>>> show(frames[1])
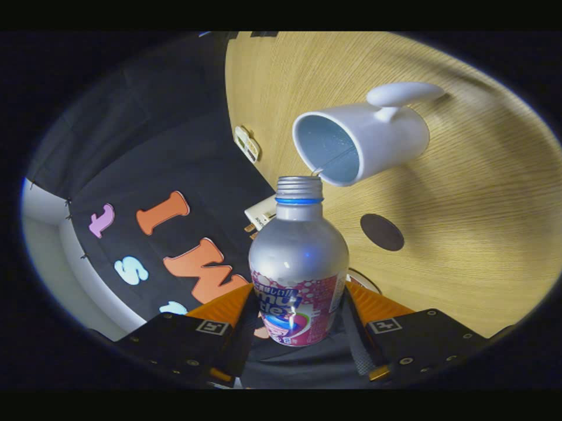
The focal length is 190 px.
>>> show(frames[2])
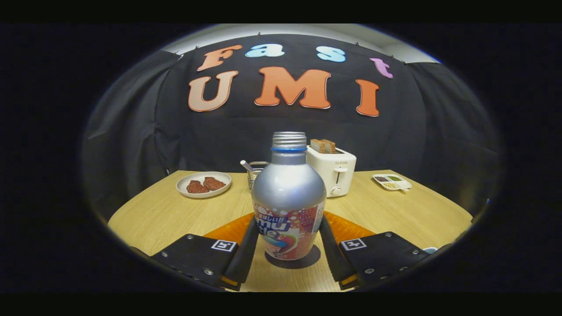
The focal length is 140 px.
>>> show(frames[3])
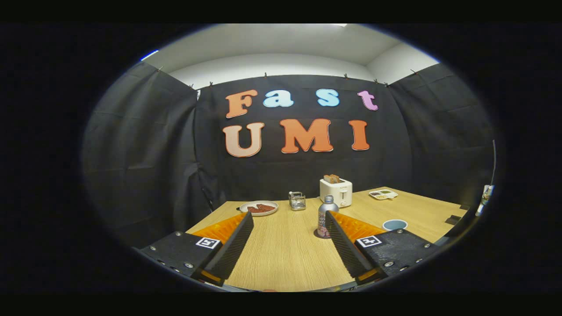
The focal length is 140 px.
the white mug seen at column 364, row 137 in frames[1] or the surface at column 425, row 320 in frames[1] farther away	the white mug seen at column 364, row 137 in frames[1]
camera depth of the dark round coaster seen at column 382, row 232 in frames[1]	0.293 metres
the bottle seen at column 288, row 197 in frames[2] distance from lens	0.092 metres
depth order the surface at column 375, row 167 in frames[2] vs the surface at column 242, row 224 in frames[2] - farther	the surface at column 375, row 167 in frames[2]
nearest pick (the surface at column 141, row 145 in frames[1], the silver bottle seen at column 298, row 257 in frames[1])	the silver bottle seen at column 298, row 257 in frames[1]
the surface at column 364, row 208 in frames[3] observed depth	0.634 metres
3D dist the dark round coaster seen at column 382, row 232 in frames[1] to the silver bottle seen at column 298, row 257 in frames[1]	0.260 metres
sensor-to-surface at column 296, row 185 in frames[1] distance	0.102 metres
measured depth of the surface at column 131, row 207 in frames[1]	0.707 metres
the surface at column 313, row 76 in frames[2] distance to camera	0.543 metres
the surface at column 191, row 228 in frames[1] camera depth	0.756 metres
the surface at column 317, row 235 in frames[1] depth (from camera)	0.097 metres
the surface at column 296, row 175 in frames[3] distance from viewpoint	0.940 metres
